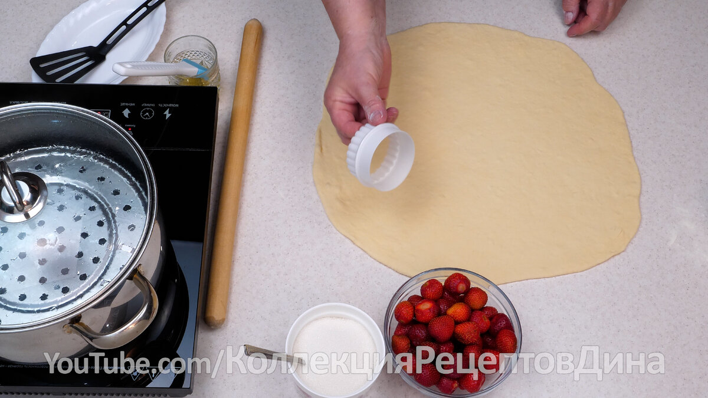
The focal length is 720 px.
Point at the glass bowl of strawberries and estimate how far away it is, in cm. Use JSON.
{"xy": [452, 333], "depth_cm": 82.7}
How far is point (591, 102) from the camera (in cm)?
112.2
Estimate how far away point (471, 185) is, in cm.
104.4
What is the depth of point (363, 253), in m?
0.993
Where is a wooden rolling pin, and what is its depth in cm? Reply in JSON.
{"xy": [233, 176], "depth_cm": 99.7}
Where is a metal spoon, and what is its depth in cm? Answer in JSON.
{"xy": [272, 354], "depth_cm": 78.7}
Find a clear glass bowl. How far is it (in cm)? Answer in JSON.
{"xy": [492, 302], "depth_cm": 91.1}
